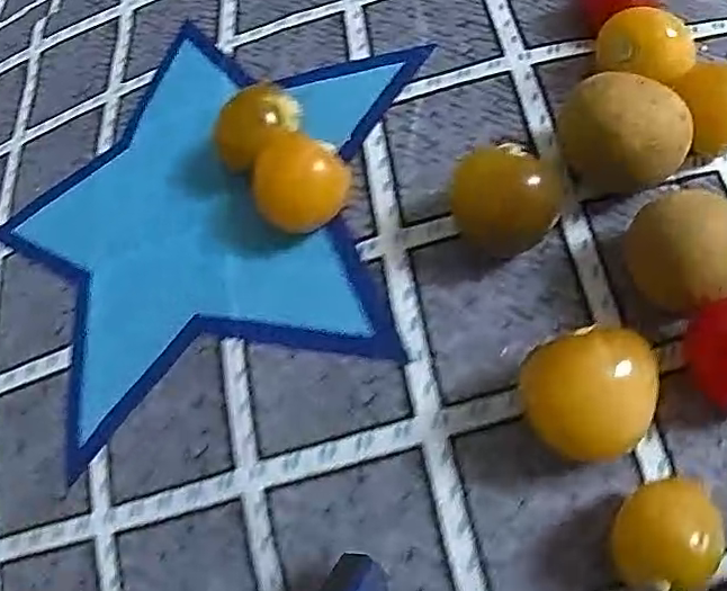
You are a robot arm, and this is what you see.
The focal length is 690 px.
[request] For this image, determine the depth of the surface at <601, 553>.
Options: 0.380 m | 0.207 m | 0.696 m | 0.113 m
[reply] 0.113 m
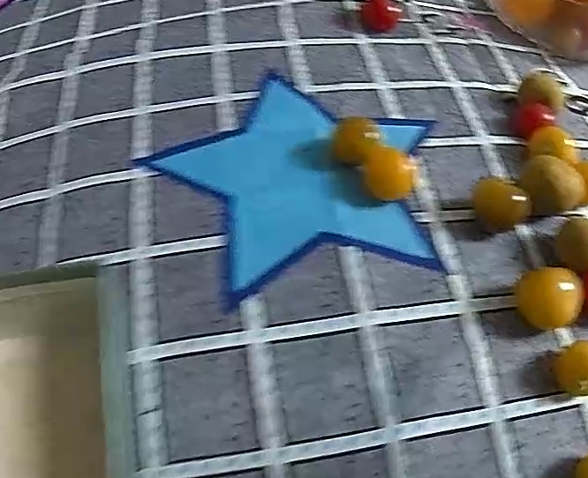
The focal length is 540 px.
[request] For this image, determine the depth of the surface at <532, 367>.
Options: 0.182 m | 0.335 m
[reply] 0.182 m
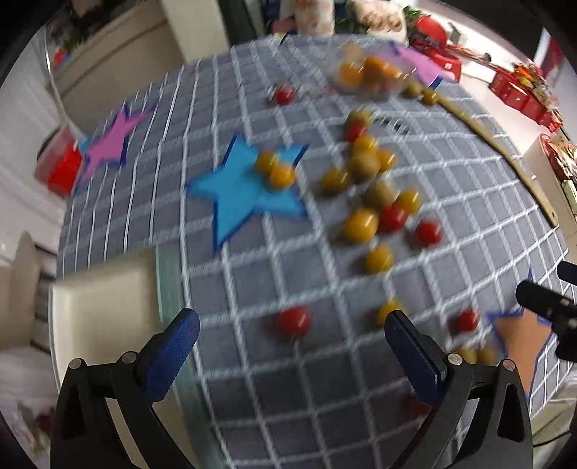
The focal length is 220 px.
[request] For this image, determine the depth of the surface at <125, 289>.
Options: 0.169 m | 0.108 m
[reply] 0.169 m
